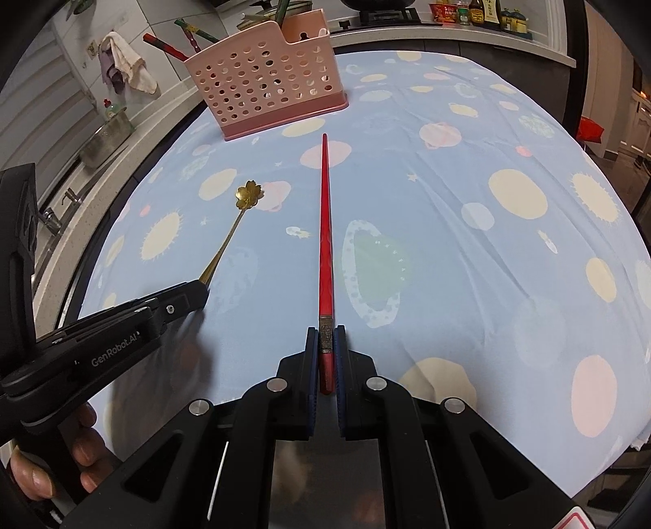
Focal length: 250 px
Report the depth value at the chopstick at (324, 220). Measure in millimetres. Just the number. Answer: 168
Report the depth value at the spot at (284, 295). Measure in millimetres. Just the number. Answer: 150
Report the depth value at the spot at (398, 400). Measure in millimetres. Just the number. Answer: 65
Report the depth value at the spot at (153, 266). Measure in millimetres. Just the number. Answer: 206
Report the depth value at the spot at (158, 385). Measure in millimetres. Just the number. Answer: 137
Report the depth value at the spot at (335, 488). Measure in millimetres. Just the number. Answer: 86
